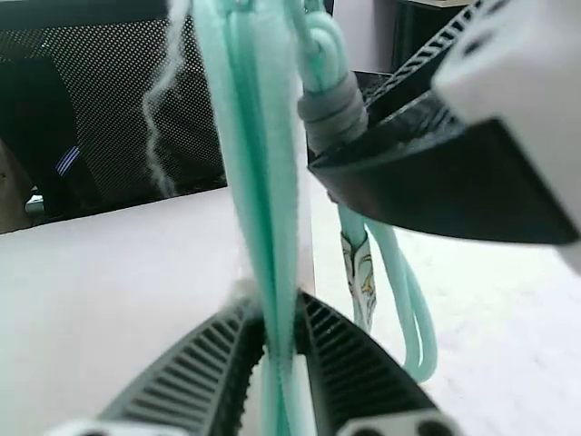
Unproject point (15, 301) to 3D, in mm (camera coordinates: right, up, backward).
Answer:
(-172, -57, -269)

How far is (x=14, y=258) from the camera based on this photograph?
296mm

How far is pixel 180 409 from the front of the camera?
8.8cm

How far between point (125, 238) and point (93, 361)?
0.323 feet

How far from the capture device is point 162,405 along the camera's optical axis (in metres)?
0.088

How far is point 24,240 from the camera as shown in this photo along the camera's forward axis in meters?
0.309

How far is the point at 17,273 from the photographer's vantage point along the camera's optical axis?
286mm

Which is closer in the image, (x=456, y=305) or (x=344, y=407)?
(x=344, y=407)

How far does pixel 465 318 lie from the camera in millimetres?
251

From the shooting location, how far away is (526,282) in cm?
27.0

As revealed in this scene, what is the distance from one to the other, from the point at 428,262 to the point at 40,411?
247 millimetres

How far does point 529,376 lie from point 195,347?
20.1 centimetres

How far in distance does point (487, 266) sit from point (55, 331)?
0.280m

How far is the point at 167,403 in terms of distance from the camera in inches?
3.50

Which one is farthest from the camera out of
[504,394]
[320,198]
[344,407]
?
[320,198]

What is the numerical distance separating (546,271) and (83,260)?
0.318m

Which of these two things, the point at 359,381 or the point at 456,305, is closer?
the point at 359,381

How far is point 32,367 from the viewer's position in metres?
0.236

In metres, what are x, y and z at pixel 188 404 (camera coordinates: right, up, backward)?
(-0.020, -0.041, -0.089)

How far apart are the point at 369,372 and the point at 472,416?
147mm

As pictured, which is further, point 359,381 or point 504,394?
point 504,394

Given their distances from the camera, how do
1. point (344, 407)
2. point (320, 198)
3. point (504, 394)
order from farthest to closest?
1. point (320, 198)
2. point (504, 394)
3. point (344, 407)

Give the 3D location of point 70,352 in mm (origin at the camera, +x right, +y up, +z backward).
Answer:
(-123, -81, -242)
